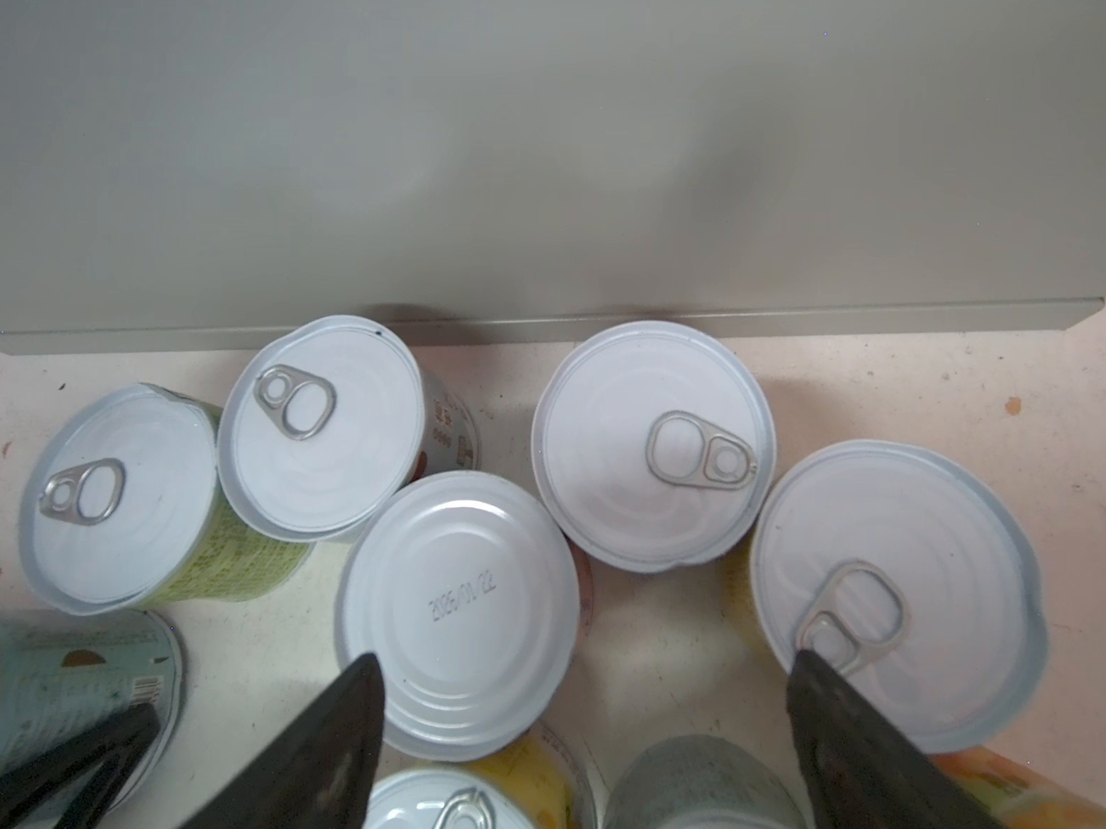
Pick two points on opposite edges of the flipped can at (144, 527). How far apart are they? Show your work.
Real span: about 7.9 cm
Endpoints: (72, 418), (191, 598)
Apparent span = sqrt((191 - 72)^2 + (598 - 418)^2) = 216 px
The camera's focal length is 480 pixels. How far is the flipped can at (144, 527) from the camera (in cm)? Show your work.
Distance from the camera = focal length * real span / apparent span = 480 * 7.9 / 216 = 17.6 cm
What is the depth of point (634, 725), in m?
0.181
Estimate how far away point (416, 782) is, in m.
0.131
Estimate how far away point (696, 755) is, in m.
0.157
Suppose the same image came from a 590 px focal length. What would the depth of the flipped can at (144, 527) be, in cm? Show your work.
Distance from the camera = focal length * real span / apparent span = 590 * 7.9 / 216 = 21.6 cm
